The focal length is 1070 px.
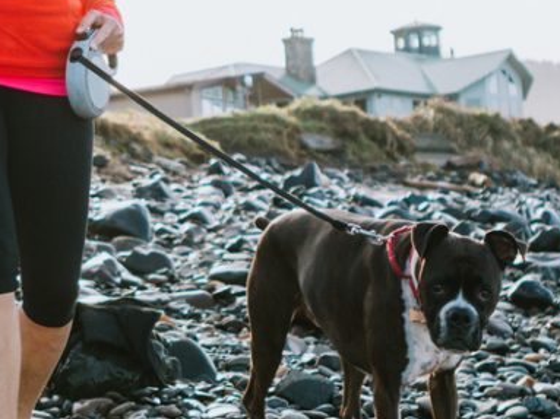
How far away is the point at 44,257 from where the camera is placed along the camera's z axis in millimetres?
3728

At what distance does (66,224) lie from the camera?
3731 mm

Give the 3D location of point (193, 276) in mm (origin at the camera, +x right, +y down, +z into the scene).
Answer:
(-667, 515, 8252)

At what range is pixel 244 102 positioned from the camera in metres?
49.6

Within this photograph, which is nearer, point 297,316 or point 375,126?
point 297,316

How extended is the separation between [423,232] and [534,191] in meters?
19.4

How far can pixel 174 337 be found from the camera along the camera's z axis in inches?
233

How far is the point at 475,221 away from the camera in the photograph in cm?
1209

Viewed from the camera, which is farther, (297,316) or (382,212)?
(382,212)

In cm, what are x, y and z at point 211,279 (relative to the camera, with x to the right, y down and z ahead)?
(-51, 52, 794)

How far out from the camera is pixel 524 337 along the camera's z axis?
708 cm

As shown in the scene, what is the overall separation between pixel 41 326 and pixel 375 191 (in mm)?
14436

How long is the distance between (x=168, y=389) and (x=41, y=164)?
7.02 feet

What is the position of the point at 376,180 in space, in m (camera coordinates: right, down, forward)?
(1.91, -0.59, 21.31)

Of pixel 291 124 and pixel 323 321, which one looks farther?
pixel 291 124

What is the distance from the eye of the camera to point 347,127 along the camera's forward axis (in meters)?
25.1

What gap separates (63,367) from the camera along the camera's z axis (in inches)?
208

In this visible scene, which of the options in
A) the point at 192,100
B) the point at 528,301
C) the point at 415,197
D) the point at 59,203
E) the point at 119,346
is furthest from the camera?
the point at 192,100

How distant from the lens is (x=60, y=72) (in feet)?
11.9

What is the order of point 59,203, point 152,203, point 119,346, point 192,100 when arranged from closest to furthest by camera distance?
point 59,203 → point 119,346 → point 152,203 → point 192,100

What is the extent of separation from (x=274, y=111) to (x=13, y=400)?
71.5ft

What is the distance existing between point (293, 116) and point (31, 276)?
2150 centimetres

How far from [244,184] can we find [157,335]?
9685 mm
